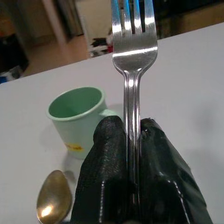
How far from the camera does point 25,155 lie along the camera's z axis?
1.110 ft

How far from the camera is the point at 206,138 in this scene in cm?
27.4

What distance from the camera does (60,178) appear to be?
26.1cm

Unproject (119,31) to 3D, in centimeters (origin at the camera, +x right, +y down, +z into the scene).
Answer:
(0.5, -5.3, 12.5)

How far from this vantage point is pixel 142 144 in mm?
77

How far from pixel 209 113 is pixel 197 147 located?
0.251ft

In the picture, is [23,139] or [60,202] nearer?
[60,202]

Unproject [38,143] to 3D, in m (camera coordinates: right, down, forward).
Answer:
(-0.138, 0.058, 0.357)

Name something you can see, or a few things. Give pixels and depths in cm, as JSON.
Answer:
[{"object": "mug", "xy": [78, 119], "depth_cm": 24.8}, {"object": "spoon", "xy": [53, 201], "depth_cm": 23.6}, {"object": "fork", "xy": [133, 52], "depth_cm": 11.9}]

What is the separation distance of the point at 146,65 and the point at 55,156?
25.6 cm

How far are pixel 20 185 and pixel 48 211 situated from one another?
0.275 ft

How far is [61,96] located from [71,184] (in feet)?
0.44

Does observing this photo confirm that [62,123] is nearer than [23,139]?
Yes

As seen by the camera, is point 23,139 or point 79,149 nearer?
point 79,149

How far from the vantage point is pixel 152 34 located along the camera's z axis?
11.9 centimetres

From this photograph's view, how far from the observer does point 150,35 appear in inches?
4.70

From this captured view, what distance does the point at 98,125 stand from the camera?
0.09m

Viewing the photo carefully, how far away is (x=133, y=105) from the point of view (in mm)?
98
